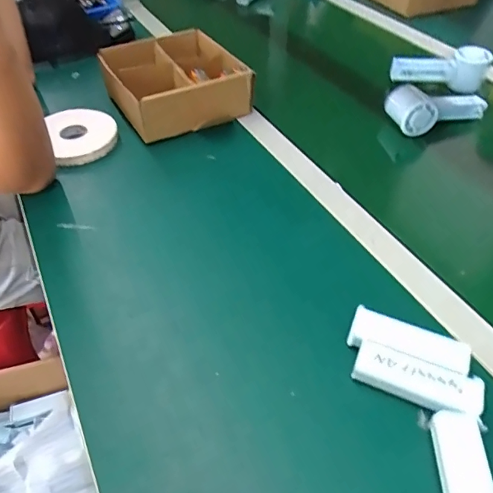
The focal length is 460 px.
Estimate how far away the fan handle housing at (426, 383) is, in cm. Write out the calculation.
Opposite edges: (355, 360), (484, 404)
Actual size ≈ 11.9 cm
Size in the image = √((484 - 355)² + (404 - 360)²) = 136 px
Depth = focal length · actual size / size in the image = 460 · 11.9 / 136 = 40.2 cm
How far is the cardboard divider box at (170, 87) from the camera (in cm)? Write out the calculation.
Opposite edges: (112, 100), (246, 65)
Actual size ≈ 22.6 cm
Size in the image = √((246 - 112)² + (100 - 65)²) = 138 px
Depth = focal length · actual size / size in the image = 460 · 22.6 / 138 = 75.3 cm
